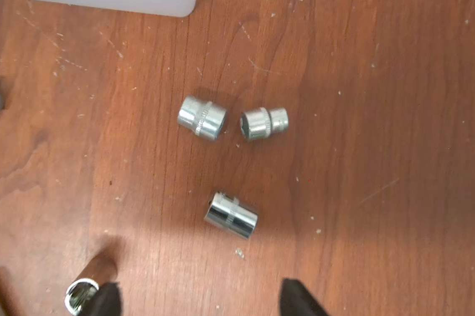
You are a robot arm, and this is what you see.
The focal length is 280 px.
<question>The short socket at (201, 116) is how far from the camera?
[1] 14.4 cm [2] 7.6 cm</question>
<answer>1</answer>
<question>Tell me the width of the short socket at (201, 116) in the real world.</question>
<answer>2.3 cm.</answer>
